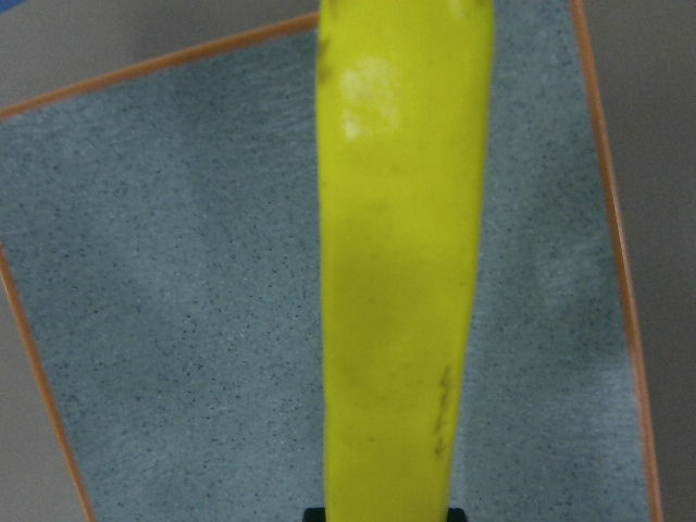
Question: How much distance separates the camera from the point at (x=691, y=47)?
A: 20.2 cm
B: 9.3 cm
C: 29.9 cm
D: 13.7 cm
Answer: A

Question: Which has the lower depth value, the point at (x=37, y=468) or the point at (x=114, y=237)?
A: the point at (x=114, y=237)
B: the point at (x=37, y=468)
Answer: A

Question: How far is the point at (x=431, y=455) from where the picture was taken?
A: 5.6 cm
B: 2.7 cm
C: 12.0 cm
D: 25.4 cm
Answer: C

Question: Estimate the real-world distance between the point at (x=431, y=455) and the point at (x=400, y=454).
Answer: 0.8 cm.

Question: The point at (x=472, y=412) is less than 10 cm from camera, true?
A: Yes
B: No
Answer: B

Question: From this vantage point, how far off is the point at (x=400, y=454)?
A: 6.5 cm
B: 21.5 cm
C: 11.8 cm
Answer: C

